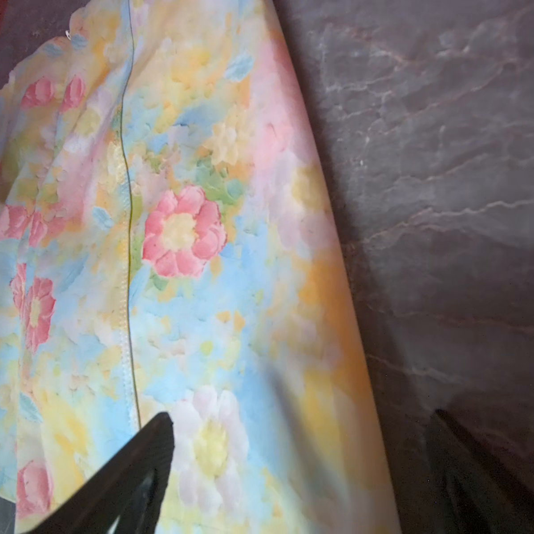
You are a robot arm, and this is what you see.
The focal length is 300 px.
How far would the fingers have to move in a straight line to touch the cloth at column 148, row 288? 9.8 centimetres
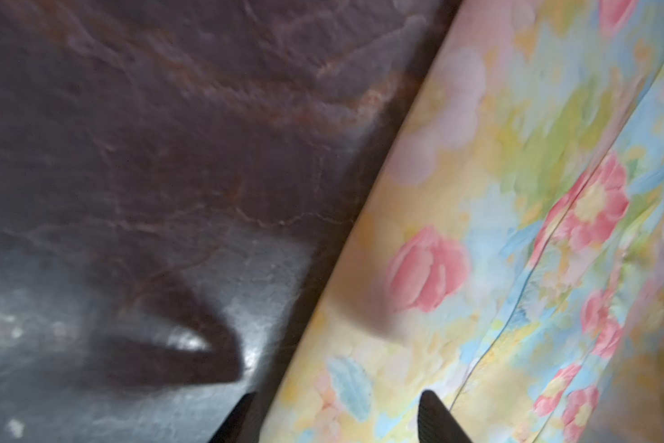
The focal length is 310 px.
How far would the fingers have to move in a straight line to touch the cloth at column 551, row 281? 12.3 centimetres
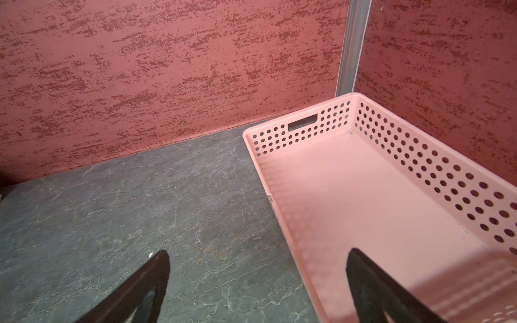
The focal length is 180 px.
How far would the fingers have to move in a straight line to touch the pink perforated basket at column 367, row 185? 29.7 centimetres
